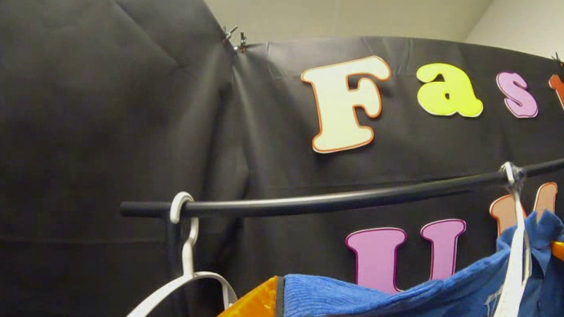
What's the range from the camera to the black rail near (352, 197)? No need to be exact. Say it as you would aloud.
Twenty-one centimetres

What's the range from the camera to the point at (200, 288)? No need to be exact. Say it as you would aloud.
Forty-two centimetres

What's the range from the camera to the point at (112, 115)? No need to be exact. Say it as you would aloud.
Twenty-nine centimetres

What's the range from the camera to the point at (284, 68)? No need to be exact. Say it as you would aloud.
Eighty centimetres

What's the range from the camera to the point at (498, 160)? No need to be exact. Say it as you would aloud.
Fifty-five centimetres

